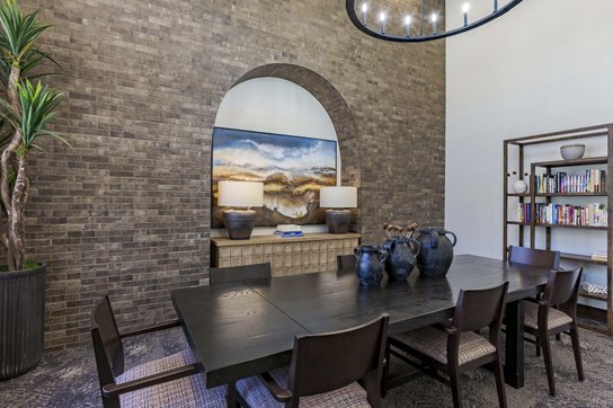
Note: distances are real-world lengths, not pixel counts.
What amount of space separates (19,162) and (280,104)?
9.33 feet

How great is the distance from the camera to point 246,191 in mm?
3533

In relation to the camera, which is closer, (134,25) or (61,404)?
(61,404)

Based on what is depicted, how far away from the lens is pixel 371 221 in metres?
4.59

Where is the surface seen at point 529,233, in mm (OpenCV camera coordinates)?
(2913, 390, 4345)

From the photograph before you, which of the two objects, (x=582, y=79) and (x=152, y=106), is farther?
(x=582, y=79)

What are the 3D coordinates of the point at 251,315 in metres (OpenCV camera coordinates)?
(-0.27, 0.55, 1.63)

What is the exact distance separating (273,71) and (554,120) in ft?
11.5

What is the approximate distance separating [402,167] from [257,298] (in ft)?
12.0

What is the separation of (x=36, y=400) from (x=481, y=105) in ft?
19.0

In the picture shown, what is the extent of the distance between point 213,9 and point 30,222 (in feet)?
8.81

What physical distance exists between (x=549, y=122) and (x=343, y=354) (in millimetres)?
4364

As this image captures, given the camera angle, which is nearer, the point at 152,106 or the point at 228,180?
the point at 152,106

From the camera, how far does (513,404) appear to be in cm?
214

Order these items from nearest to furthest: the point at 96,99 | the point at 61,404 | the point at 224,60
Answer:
the point at 61,404 → the point at 96,99 → the point at 224,60

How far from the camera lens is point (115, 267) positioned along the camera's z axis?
3.01 m

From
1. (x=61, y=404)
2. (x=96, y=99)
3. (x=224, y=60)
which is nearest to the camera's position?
(x=61, y=404)

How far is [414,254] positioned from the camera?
2301mm

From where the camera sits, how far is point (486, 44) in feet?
15.7

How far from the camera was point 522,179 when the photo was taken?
14.2 feet

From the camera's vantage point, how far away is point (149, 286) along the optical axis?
3.16 metres

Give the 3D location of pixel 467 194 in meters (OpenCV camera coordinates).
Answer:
(2.47, -0.15, 5.09)

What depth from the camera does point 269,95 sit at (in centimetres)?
427
